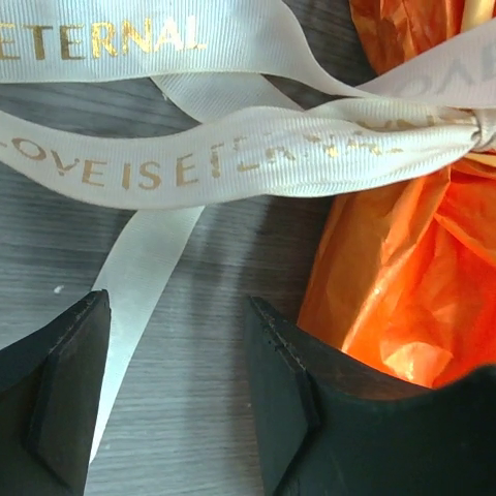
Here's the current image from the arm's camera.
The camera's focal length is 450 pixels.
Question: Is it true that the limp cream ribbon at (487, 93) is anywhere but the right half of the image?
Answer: no

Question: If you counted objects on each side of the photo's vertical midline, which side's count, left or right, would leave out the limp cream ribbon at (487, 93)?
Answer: left

